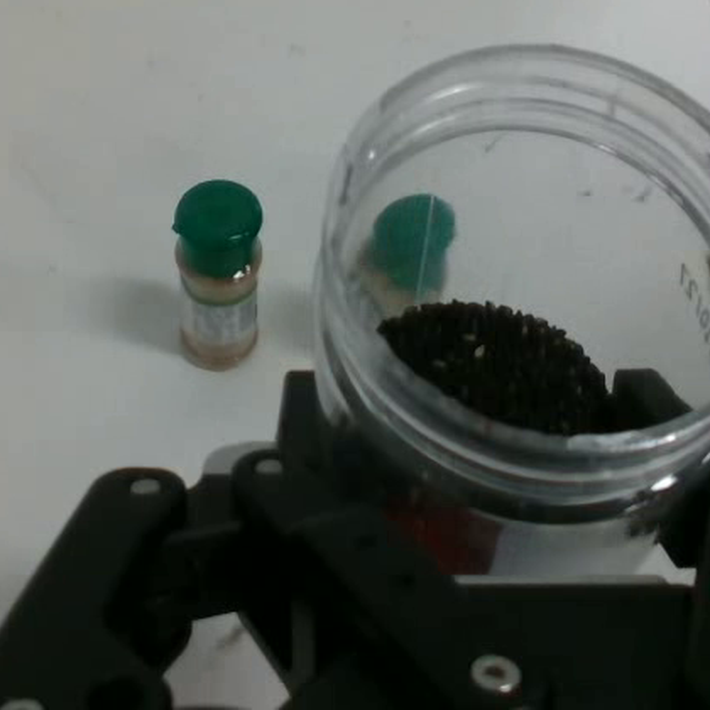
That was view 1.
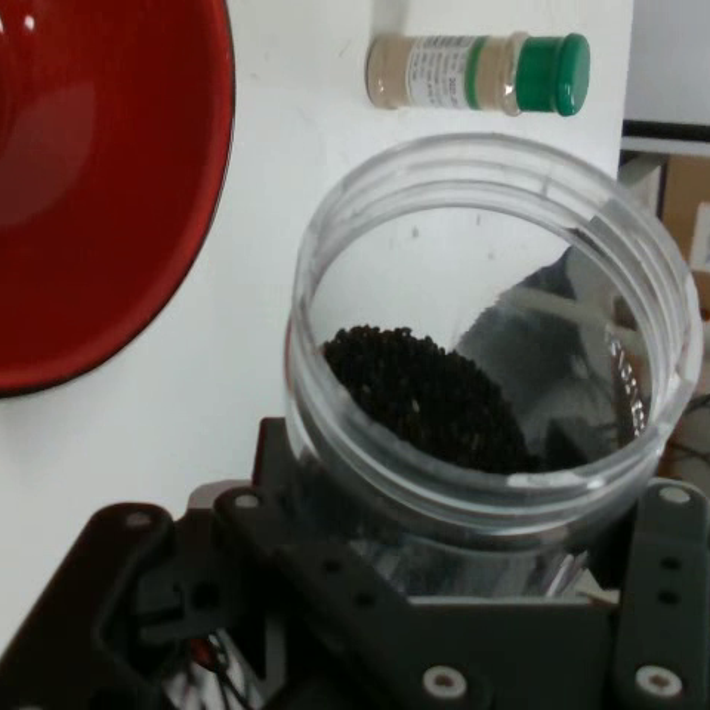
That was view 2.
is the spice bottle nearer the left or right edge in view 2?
Right
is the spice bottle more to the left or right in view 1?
Left
